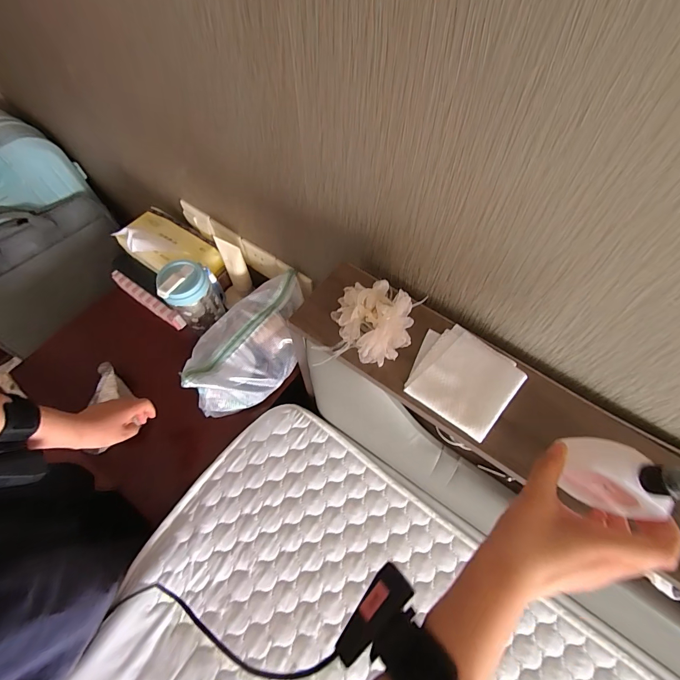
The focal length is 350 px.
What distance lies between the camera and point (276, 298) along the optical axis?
25.58 inches

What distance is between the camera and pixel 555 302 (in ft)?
1.124

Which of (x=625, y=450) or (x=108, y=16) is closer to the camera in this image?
(x=625, y=450)

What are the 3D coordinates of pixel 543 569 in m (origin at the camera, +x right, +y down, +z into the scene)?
(0.140, 0.157, 0.240)

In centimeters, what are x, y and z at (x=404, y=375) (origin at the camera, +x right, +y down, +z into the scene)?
(7.5, 4.1, 40.2)

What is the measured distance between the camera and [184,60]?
17.61 inches

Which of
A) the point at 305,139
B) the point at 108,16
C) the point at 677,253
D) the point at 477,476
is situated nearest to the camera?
the point at 677,253

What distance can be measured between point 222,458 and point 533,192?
587 mm

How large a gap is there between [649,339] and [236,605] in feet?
2.011

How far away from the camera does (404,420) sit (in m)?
0.454

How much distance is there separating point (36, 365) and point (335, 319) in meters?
0.659

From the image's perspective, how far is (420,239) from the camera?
39.9 cm

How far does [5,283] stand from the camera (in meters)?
0.866

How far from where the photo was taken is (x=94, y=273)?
37.64 inches

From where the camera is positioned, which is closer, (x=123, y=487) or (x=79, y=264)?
(x=123, y=487)

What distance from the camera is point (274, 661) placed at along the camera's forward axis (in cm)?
48.8

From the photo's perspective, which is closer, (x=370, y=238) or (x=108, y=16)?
(x=370, y=238)

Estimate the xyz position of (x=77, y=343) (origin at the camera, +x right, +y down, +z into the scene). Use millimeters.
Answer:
(-544, 7, 746)

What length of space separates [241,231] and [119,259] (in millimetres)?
302

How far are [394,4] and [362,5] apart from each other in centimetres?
3.0

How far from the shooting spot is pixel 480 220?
32.7 cm

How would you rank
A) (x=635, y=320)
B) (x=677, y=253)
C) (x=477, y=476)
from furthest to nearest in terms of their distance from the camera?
(x=477, y=476) > (x=635, y=320) > (x=677, y=253)
